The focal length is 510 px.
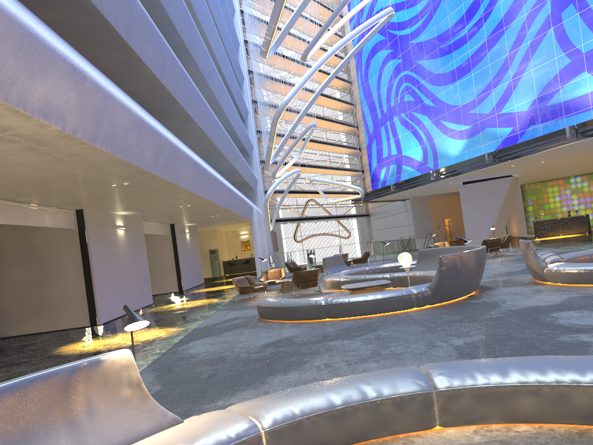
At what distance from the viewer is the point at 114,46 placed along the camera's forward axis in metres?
12.0

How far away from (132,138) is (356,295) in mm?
5115

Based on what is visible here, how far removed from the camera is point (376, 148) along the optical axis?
128ft

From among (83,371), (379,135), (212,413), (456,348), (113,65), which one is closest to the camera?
(83,371)

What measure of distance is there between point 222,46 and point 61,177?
17.7 meters

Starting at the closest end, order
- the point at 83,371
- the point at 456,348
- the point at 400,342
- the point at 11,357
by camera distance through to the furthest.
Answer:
the point at 83,371 → the point at 456,348 → the point at 400,342 → the point at 11,357

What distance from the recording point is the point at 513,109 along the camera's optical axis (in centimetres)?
2489

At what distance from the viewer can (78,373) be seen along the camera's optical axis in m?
3.40

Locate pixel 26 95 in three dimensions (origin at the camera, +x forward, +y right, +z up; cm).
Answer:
(571, -301, 161)

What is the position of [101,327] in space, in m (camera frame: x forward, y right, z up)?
(14.50, -5.51, -2.46)

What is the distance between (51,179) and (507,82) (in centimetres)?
2228

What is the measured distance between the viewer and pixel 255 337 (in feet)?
30.6

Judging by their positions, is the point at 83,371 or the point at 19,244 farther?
the point at 19,244

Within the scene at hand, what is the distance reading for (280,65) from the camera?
50462 mm

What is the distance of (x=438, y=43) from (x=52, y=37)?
27.8 meters

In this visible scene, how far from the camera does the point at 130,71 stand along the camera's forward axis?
13.7 metres

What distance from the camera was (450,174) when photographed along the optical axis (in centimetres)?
2773

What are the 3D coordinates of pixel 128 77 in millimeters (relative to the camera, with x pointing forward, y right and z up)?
(14122, -4629, 4458)

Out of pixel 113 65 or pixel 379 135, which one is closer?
pixel 113 65

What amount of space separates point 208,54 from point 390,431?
18.4m

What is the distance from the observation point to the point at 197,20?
22.3 metres

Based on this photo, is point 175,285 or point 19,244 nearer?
point 19,244

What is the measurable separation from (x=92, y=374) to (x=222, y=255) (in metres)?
36.6
